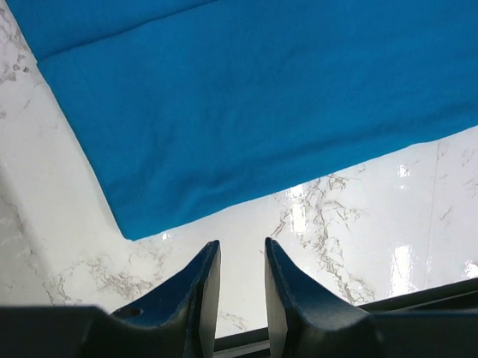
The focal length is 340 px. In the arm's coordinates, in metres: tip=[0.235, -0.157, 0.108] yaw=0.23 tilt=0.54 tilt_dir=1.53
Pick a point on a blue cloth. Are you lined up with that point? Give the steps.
Blue cloth: pixel (214, 106)
Going straight down, the gripper lands at: (221, 186)
Offset right in the image ~ -0.003 m
Offset up in the image ~ 0.054 m
Image right, in the arm's axes = (cos(yaw), sin(yaw)) = (cos(0.23), sin(0.23)) = (0.974, 0.228)
Image up, in the arm's axes = (-sin(yaw), cos(yaw)) = (-0.228, 0.974)
Move = offset right * image right + offset up * image up = -0.003 * (0.974, 0.228) + 0.054 * (-0.228, 0.974) = (-0.015, 0.052) m
Goal = tip + move = (0.235, -0.157) + (-0.015, 0.052) = (0.220, -0.105) m
Distance to move = sqrt((-0.015)**2 + 0.052**2) = 0.054 m
Lined up (within 0.02 m)? 0.054 >= 0.02, so no
